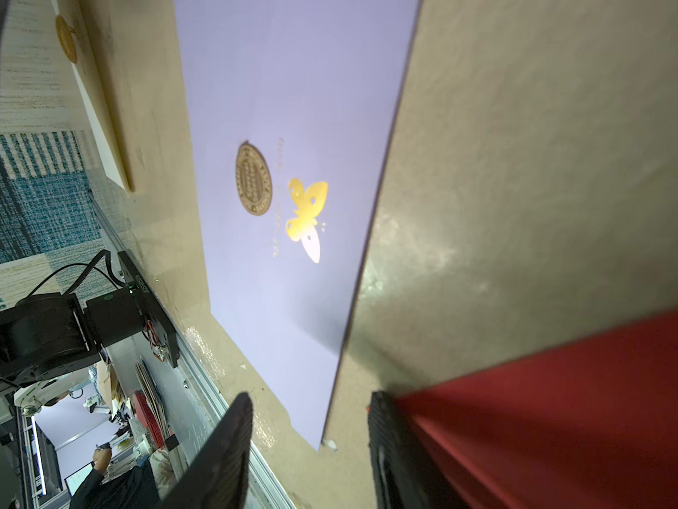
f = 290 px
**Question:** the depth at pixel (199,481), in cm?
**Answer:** 5.9

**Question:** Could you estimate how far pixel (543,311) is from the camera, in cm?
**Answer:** 5.9

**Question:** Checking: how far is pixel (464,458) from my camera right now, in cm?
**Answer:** 8.2

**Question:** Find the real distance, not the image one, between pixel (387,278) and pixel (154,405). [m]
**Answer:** 0.774

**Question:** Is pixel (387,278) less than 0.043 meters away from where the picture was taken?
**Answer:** No

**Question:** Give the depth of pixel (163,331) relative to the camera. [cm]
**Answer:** 32.0

